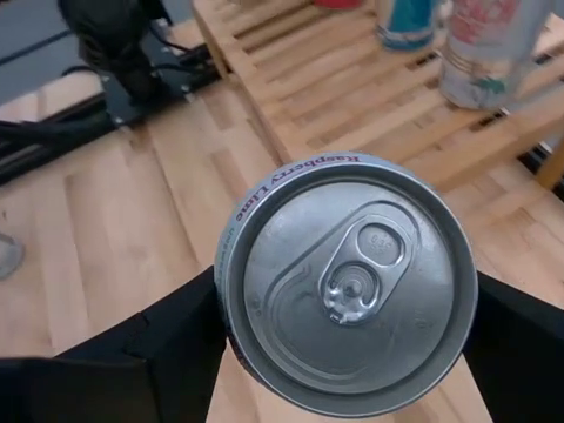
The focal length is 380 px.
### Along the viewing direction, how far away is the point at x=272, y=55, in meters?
approx. 0.360m

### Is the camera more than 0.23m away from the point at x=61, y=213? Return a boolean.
true

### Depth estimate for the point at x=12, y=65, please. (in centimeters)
approx. 234.8cm

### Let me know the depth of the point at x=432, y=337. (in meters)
approx. 0.086m

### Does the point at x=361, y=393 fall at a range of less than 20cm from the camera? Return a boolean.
true

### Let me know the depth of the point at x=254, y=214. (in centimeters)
approx. 8.7cm

